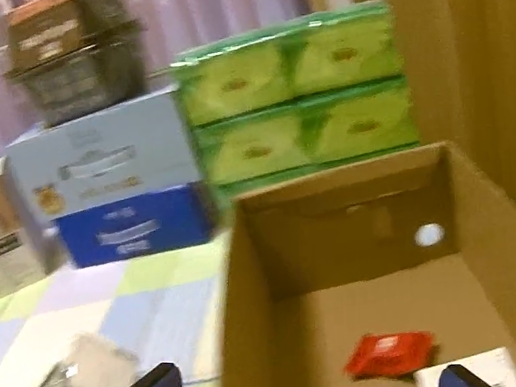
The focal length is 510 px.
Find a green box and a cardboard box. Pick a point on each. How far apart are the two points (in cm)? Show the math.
Green box: at (358, 120), depth ~ 54.3 cm
Cardboard box: at (133, 148), depth ~ 58.2 cm
Offset in the image plane ~ 26.7 cm
Depth offset = 58.2 - 54.3 = 3.9 cm
Total distance = sqrt(offset in the image plane**2 + depth offset**2) = sqrt(26.7**2 + 3.9**2) = 27.0 cm
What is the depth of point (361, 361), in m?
0.39
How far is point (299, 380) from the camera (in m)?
0.41
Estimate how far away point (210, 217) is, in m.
0.66
